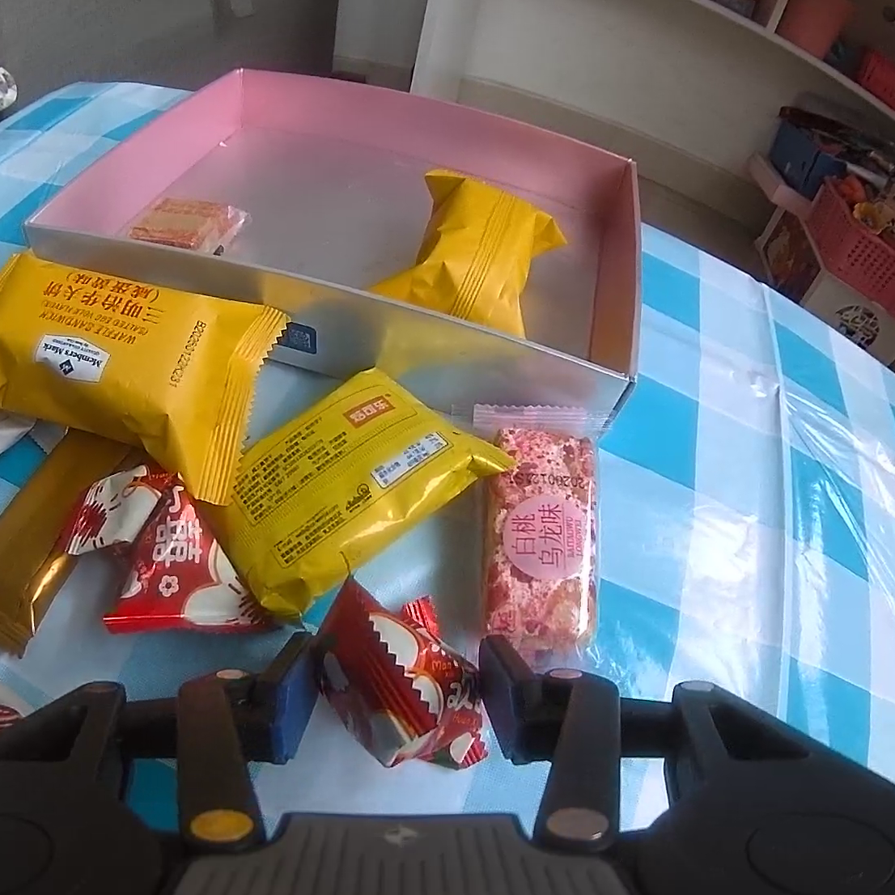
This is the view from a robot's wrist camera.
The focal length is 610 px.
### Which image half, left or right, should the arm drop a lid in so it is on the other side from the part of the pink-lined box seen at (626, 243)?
left

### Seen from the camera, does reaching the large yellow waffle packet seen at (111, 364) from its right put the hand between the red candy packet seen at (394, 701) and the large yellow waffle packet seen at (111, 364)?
yes

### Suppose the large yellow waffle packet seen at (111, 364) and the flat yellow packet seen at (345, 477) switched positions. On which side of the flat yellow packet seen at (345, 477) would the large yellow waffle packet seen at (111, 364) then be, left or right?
right

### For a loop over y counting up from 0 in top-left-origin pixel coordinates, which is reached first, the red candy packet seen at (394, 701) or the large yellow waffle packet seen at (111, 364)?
the large yellow waffle packet

